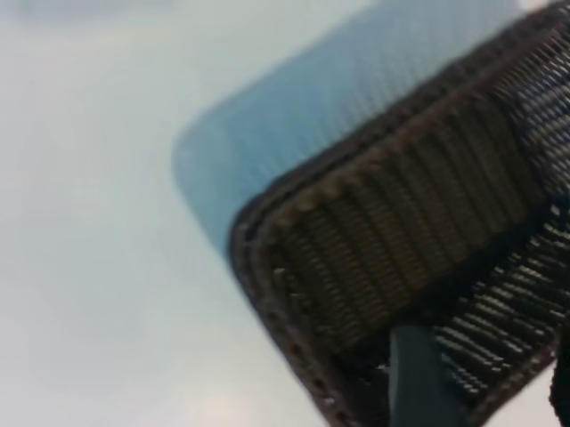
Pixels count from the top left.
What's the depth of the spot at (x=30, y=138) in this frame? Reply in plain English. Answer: The spot at (x=30, y=138) has a depth from the camera of 0.320 metres.
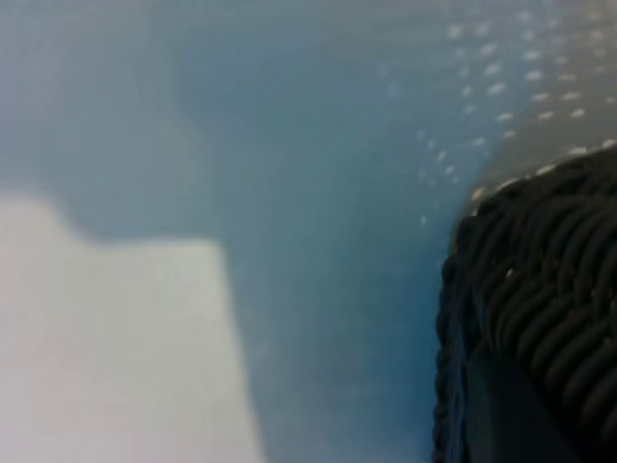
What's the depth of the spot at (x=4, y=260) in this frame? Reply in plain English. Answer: The spot at (x=4, y=260) has a depth from the camera of 0.118 metres.
